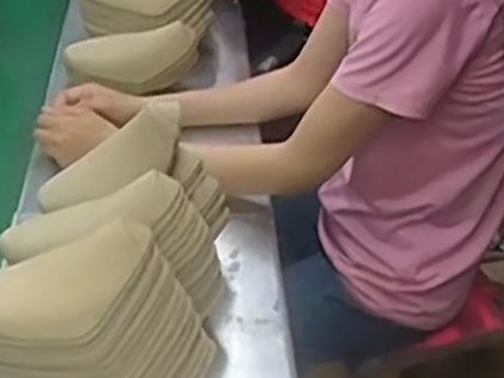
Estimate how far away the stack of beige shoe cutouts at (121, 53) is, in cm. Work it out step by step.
Endpoints: (66, 68), (198, 41)
Real size ≈ 18.8 cm
Size in the image = √((198 − 66)² + (68 − 41)²) = 135 px
Focal length ≈ 860 px
Distance = focal length × real size ÷ size in the image = 860 × 18.8 ÷ 135 = 119.8 cm
